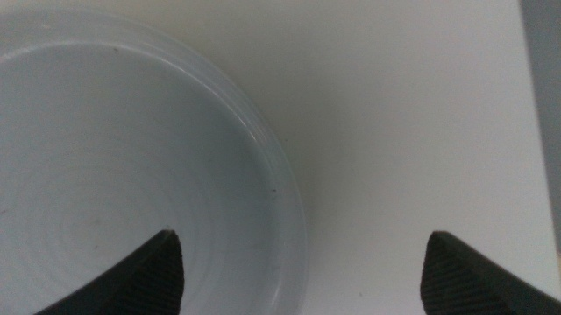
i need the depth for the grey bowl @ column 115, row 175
approx. 17.6 centimetres
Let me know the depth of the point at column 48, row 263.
approx. 18.4 centimetres
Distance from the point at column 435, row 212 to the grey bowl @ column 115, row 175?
approx. 14.5 centimetres
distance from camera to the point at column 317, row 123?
approx. 17.3 centimetres
